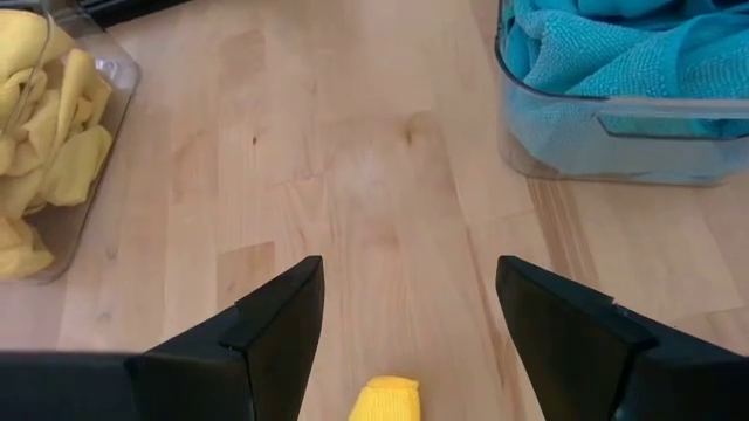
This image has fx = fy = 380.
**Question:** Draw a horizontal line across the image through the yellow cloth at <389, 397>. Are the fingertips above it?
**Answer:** Yes.

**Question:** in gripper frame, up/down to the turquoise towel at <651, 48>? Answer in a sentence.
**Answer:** In the gripper's frame, the turquoise towel sits relative to its pointing line, up or down, at 67 mm up.

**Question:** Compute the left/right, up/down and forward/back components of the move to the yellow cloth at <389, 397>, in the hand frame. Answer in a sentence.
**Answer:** For the tool tip to get to the yellow cloth at <389, 397>, move it 4 mm left, 113 mm down and 67 mm forward.

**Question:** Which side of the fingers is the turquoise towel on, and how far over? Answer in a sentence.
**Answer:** In the left-right direction, the turquoise towel is displaced from the claw by 104 mm right.

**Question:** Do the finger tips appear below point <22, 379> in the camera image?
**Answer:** No.

